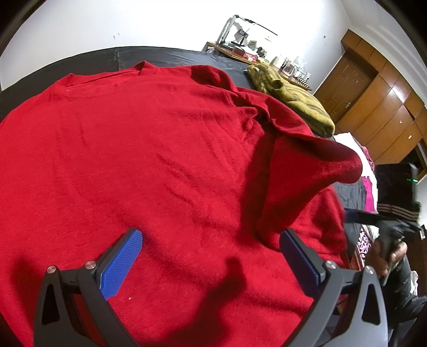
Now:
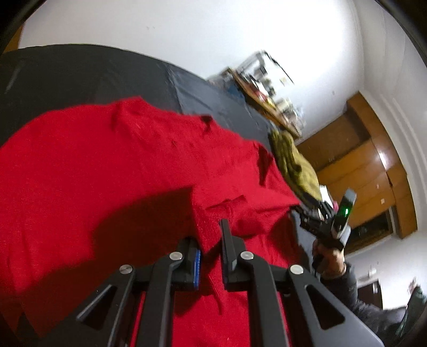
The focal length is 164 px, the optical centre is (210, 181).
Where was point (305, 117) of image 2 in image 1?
[306, 68]
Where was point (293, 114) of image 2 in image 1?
[292, 67]
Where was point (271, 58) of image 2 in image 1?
[244, 18]
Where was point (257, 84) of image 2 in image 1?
[243, 47]
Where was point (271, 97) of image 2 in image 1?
[262, 56]
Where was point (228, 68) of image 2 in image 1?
[208, 43]
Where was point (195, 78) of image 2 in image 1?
[144, 48]
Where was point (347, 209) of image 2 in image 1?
moved
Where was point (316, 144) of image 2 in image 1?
[327, 93]
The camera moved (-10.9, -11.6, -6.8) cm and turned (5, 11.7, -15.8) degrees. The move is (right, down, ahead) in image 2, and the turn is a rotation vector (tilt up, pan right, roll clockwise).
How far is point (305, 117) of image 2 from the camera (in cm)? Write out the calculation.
In image 1: (306, 68)
Lens distortion: too large to triangulate
Depth by eye: about 284.8 cm
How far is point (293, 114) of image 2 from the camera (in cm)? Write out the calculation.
In image 1: (292, 67)
Lens distortion: too large to triangulate
Depth by eye: about 218.7 cm
